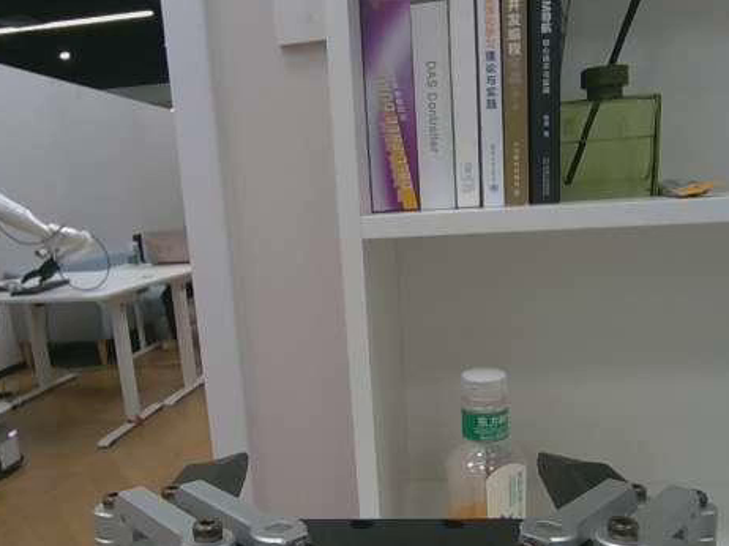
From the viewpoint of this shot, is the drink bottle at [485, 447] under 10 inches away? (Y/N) N.
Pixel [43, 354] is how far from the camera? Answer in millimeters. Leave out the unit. 3811
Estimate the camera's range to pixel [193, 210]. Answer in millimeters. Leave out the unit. 780
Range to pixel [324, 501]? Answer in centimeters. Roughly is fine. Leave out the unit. 81
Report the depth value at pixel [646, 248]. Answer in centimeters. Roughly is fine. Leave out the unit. 70
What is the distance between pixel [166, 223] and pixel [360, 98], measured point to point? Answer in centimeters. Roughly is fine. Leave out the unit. 567
